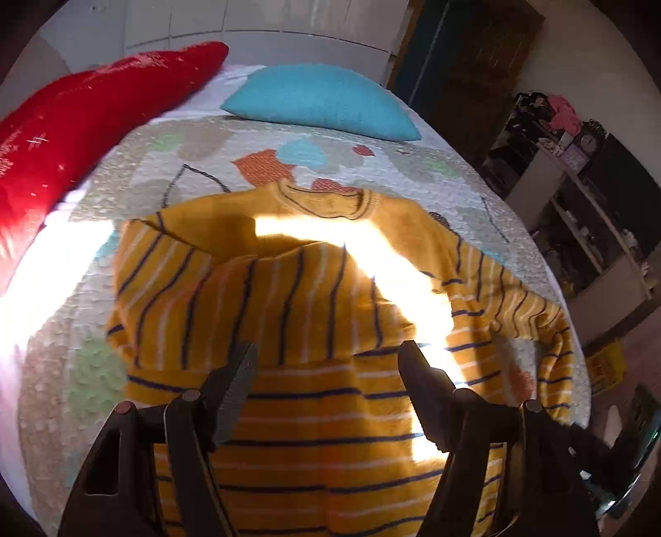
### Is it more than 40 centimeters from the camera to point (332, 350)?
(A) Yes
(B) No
B

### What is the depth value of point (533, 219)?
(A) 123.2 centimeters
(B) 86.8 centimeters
A

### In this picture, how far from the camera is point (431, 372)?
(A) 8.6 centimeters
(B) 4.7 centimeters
A

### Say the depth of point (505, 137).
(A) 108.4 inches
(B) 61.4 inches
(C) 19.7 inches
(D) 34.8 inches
B

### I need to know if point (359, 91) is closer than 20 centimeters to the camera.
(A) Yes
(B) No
B

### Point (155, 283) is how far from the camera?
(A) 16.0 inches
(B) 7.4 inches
B

